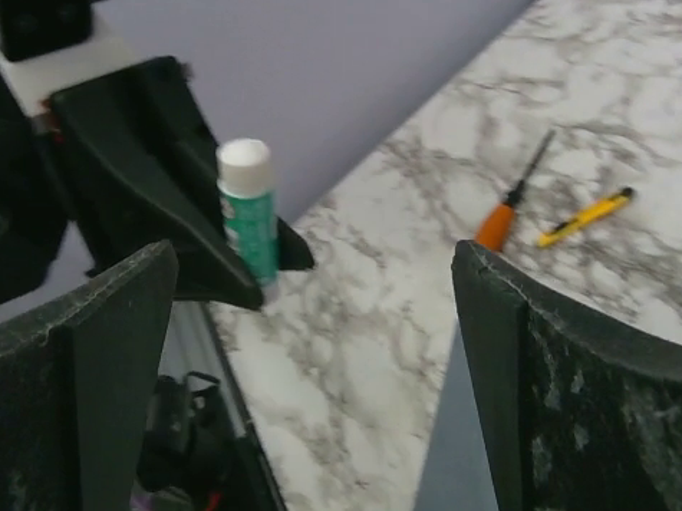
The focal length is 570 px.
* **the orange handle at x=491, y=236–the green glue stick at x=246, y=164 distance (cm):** 44
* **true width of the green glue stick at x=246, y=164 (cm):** 2
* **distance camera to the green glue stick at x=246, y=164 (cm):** 20
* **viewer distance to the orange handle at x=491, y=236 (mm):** 582
